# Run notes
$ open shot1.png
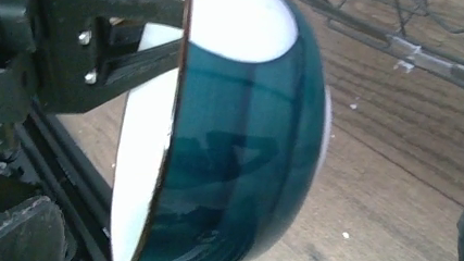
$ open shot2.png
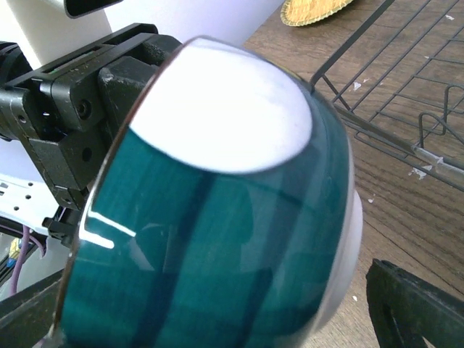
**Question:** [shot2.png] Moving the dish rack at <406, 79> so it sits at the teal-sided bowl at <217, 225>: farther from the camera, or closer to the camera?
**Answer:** closer

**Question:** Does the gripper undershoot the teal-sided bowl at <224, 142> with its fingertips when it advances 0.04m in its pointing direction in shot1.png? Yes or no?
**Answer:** No

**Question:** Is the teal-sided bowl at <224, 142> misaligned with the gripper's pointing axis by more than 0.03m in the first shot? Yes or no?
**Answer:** No

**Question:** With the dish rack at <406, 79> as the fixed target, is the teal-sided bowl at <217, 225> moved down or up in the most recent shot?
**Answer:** up

